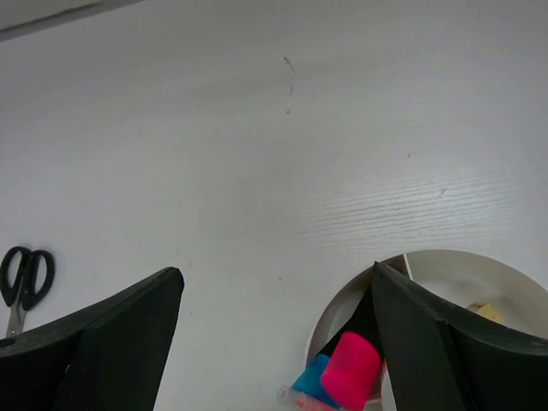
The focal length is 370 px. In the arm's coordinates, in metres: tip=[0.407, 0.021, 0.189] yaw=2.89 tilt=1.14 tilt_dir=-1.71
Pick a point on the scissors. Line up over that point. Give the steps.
Scissors: at (20, 295)
Spot straight below the gripper: (331, 297)
Gap right in the image ≈ -0.314 m
Gap up in the image ≈ 0.008 m
Image right, in the arm's axes = (cos(yaw), sin(yaw)) = (cos(2.89), sin(2.89)) = (-0.969, 0.249)
Image up, in the arm's axes = (-sin(yaw), cos(yaw)) = (-0.249, -0.969)
Move = gap right × image right + gap up × image up = -0.314 × (-0.969, 0.249) + 0.008 × (-0.249, -0.969) = (0.302, -0.086) m
Target = tip + move = (0.407, 0.021) + (0.302, -0.086) = (0.709, -0.065) m
Length of the move = √(0.302² + (-0.086)²) = 0.314 m
Lined up to begin with (within 0.02 m)? 0.314 ≥ 0.02, so no
